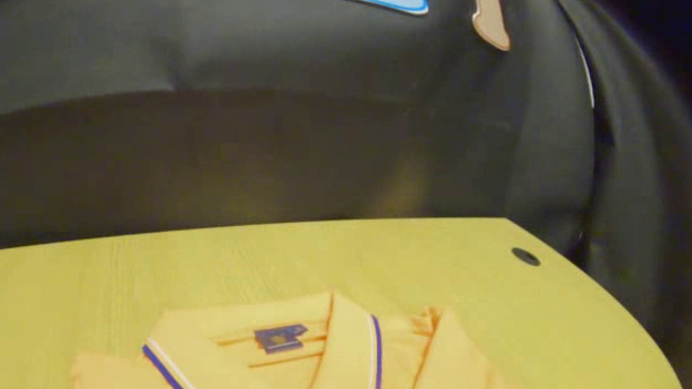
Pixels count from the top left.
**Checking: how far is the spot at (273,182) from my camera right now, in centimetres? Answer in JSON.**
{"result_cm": 46.4}

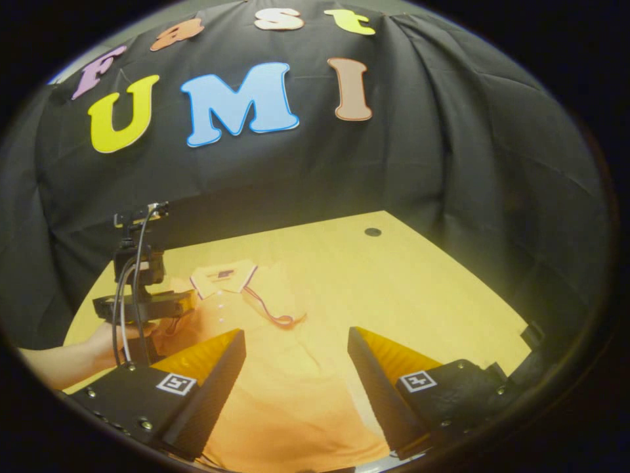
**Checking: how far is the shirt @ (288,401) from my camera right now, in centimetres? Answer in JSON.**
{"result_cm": 21.7}

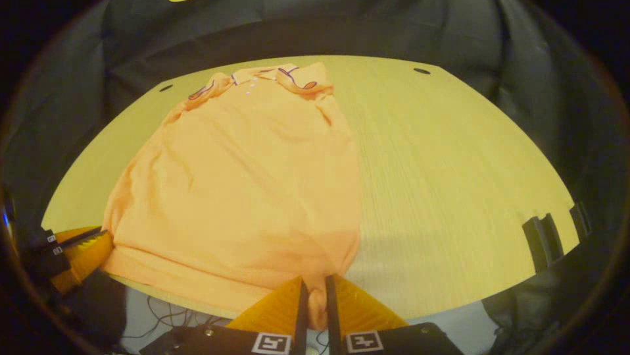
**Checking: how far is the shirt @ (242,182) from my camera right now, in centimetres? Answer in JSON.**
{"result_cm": 21.4}

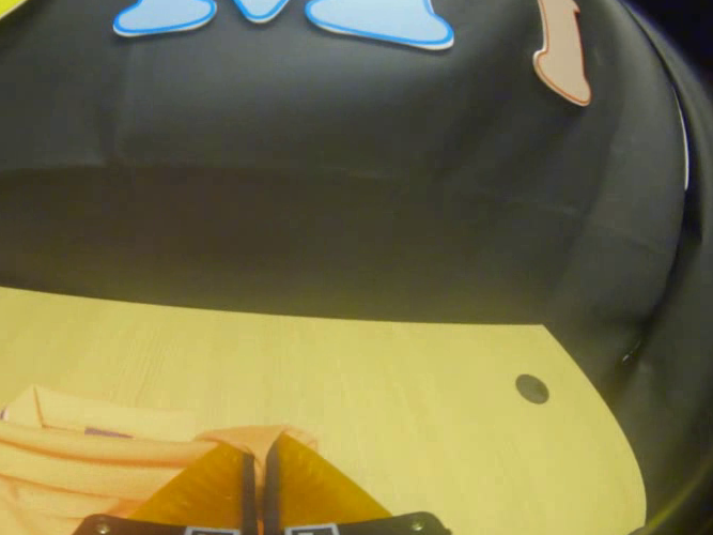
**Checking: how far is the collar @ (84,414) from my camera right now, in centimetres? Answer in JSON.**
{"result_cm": 18.1}

